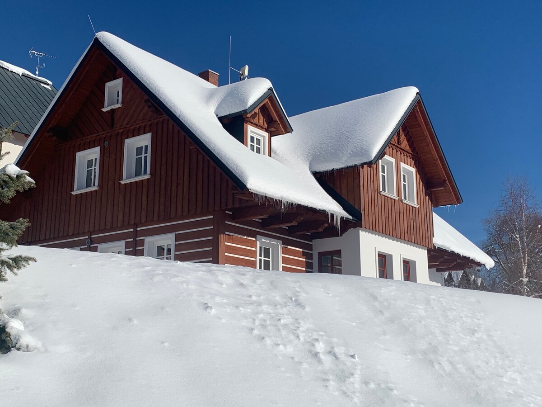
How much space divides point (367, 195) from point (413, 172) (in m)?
3.22

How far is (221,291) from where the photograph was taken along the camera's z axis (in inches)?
343

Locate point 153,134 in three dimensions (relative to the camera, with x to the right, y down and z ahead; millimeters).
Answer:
(-2843, -1653, 16078)

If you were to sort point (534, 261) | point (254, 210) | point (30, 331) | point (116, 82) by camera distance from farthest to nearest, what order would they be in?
1. point (534, 261)
2. point (116, 82)
3. point (254, 210)
4. point (30, 331)

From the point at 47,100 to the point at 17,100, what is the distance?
1564 millimetres

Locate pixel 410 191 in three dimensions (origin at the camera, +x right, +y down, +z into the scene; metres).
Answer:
(4.03, -0.34, 19.17)

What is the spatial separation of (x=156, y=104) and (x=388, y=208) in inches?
261

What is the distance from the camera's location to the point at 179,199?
15.0 m

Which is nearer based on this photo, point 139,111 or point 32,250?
point 32,250

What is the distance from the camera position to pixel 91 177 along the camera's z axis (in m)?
17.4

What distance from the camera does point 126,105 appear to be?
16703mm

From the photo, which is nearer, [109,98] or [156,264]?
[156,264]

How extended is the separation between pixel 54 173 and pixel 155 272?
9904mm

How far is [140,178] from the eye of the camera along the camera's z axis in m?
15.9

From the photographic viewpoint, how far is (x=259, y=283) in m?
9.44

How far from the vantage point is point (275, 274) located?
1030 centimetres

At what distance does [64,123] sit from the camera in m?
17.8

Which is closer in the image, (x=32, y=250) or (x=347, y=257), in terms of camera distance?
(x=32, y=250)

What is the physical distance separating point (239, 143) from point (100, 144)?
4.03 m

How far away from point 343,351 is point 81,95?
40.3 ft

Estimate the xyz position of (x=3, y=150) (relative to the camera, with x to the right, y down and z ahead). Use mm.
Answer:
(-9842, -1938, 24516)

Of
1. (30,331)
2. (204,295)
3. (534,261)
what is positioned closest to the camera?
(30,331)

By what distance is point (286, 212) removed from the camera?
1488 centimetres
